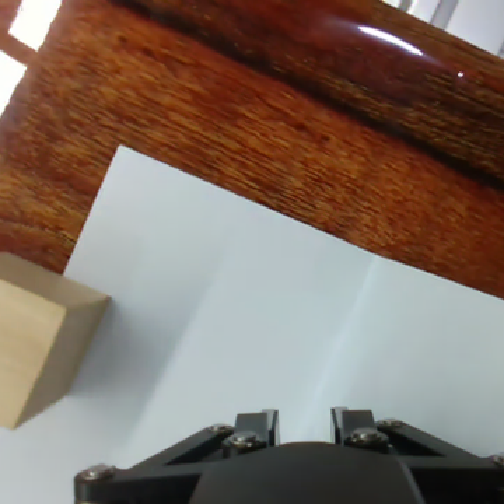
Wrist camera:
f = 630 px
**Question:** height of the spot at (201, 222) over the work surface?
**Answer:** It's 0.000 m up.

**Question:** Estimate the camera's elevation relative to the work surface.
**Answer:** It's 0.336 m up.

